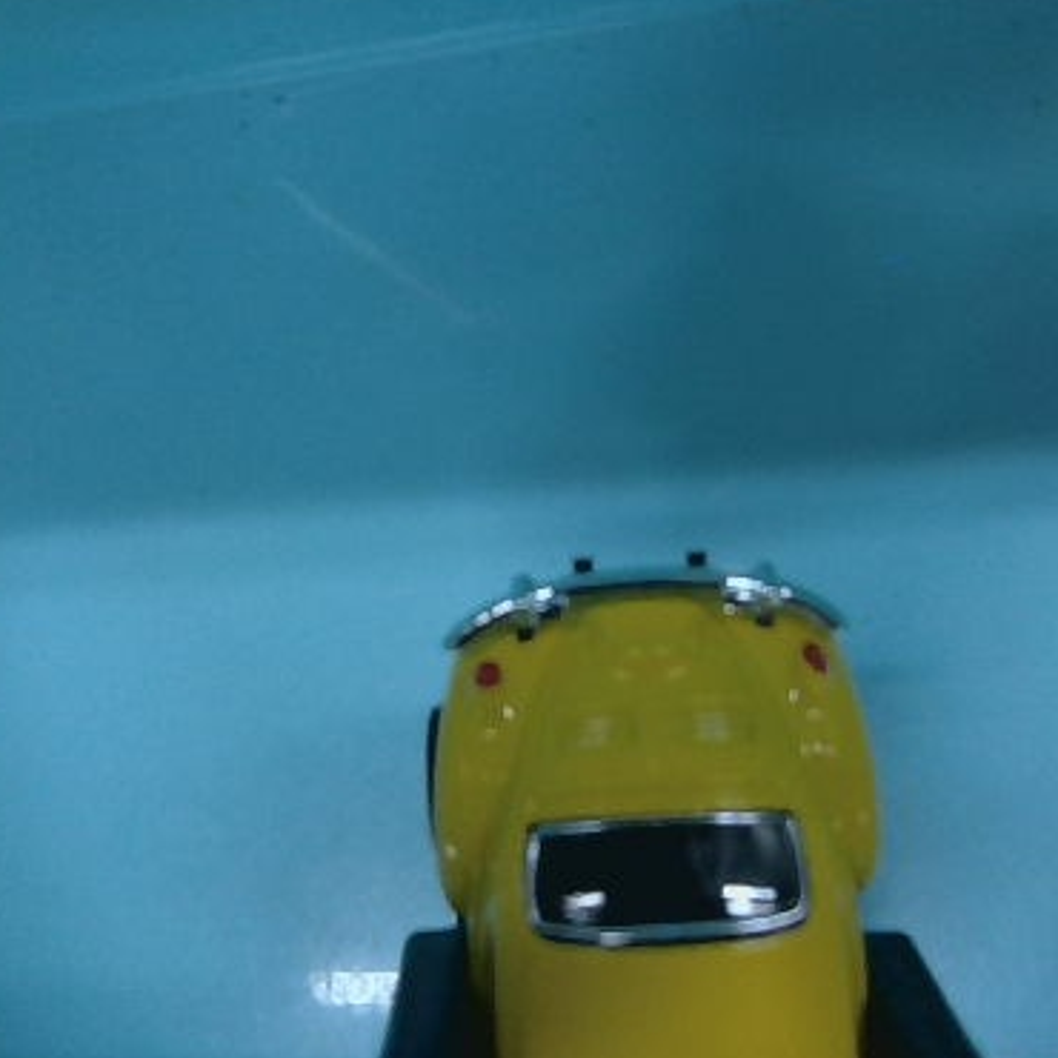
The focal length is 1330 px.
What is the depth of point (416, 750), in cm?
20.2
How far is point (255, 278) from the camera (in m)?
0.18
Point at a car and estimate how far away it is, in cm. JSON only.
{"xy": [653, 802], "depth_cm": 12.2}
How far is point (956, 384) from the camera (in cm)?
17.0
